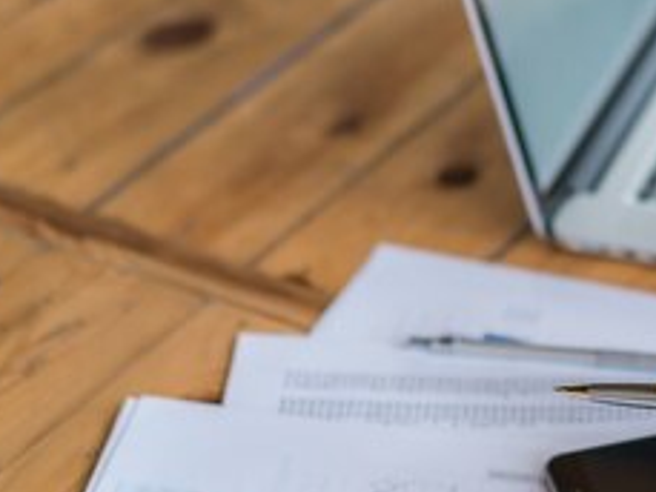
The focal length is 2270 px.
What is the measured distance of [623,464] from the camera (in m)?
1.04

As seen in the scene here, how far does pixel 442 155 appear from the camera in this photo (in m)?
1.30

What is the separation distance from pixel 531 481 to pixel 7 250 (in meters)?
0.33

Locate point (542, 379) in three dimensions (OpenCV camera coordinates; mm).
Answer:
(104, 65, 1106)

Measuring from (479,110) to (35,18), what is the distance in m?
0.29

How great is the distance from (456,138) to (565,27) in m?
0.10

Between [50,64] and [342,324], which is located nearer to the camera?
[342,324]

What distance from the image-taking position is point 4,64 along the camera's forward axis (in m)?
1.39

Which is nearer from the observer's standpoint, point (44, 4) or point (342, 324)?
point (342, 324)

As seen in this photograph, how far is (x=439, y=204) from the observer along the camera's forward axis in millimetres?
1253

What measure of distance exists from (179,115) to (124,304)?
191mm

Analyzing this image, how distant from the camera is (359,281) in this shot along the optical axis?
1.19 m

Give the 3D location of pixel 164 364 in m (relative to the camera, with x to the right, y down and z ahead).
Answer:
(-0.08, 0.06, 1.13)

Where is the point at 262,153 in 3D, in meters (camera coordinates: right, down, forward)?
(-0.04, -0.05, 1.30)

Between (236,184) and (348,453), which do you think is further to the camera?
(236,184)

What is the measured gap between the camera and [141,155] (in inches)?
51.0

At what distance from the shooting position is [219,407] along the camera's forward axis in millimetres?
1099

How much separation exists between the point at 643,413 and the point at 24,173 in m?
0.39

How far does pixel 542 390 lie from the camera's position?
43.3 inches

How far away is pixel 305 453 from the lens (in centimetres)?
107

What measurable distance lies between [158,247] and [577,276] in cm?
22
